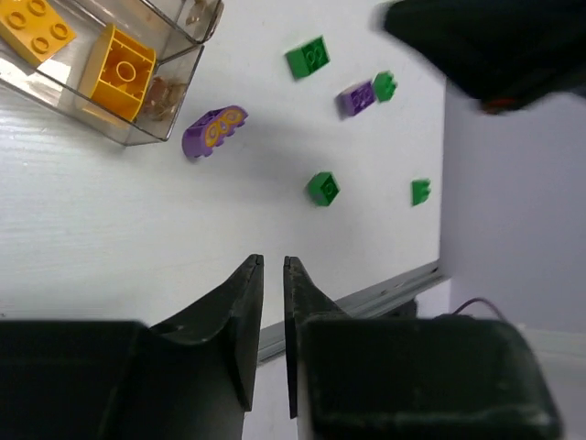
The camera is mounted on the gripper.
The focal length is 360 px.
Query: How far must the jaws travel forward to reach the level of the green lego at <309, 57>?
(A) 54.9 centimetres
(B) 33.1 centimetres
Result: (B) 33.1 centimetres
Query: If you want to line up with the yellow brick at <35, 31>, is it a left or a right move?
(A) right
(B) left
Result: (B) left
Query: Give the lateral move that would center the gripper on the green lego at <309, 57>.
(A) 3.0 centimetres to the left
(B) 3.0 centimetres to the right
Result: (B) 3.0 centimetres to the right
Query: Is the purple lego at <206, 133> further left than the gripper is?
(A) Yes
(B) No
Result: (A) Yes
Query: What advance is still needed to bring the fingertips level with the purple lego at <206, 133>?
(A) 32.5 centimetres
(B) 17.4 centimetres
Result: (B) 17.4 centimetres
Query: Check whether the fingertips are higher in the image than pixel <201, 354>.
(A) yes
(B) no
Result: (A) yes
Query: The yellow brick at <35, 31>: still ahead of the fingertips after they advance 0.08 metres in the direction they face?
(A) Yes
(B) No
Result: (A) Yes
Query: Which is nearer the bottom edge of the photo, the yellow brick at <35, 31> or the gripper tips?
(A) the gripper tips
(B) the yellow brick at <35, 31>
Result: (A) the gripper tips
